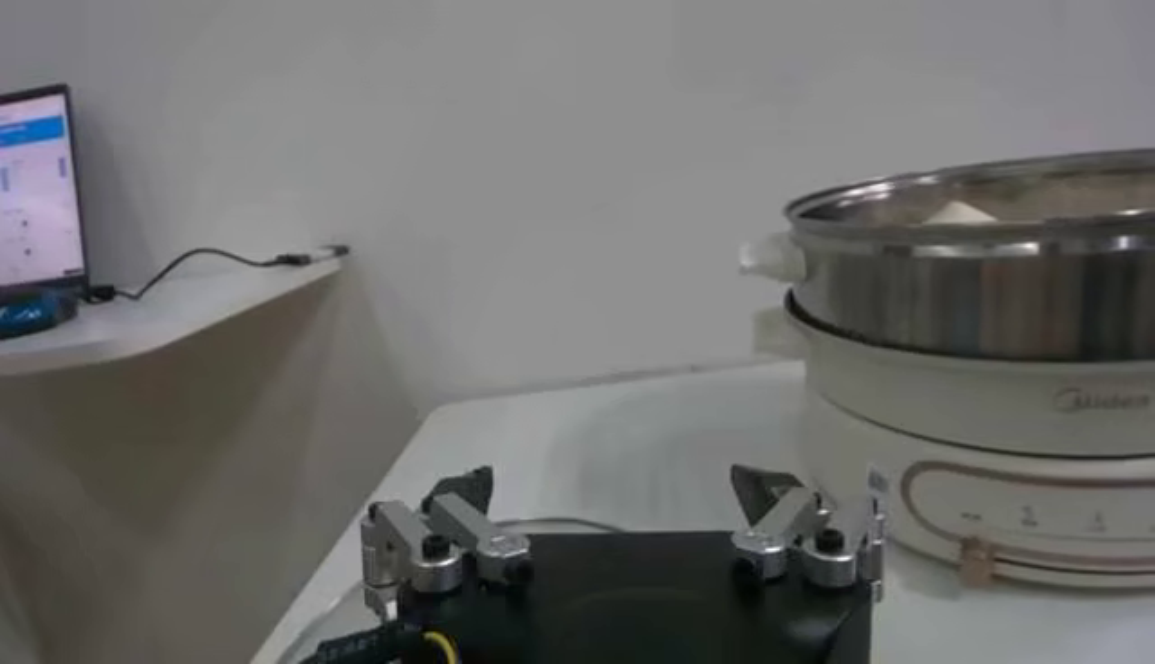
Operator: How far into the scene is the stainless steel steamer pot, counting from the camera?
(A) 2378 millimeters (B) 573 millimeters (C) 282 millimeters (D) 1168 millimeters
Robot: (C) 282 millimeters
